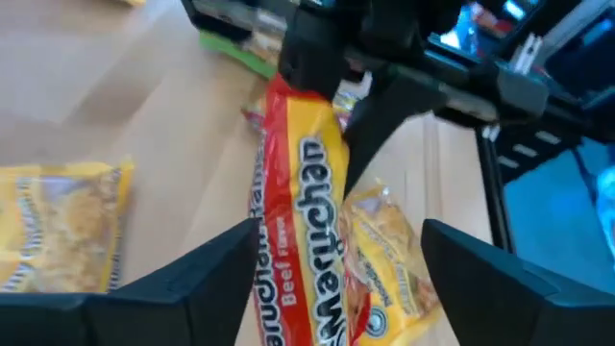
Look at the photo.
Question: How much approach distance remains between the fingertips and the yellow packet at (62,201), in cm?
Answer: 10.6 centimetres

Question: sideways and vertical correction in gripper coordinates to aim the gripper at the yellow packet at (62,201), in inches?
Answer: 7.5 inches left and 1.5 inches down

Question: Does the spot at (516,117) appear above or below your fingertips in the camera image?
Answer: above

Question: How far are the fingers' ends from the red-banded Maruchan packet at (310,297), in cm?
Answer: 2.8 centimetres

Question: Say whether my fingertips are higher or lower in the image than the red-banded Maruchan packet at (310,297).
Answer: higher

